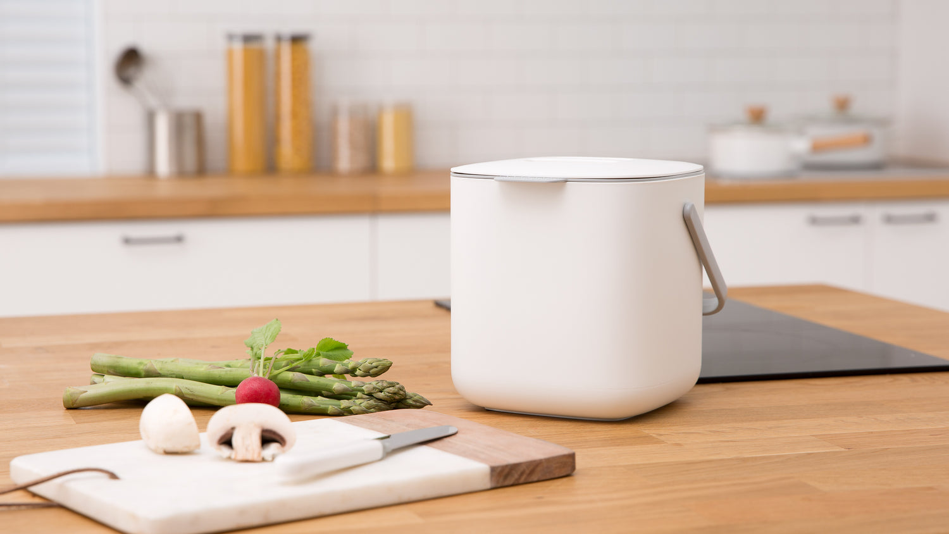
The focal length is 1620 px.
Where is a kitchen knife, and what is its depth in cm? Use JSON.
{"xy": [353, 453], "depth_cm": 95.3}
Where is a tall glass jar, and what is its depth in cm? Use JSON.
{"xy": [246, 104], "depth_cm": 291.1}
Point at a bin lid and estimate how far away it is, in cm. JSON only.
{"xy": [581, 167], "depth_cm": 109.1}
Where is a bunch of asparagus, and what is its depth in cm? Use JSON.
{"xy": [225, 376], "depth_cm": 114.2}
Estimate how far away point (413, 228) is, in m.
2.532
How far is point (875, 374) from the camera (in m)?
1.257
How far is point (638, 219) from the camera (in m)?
1.077
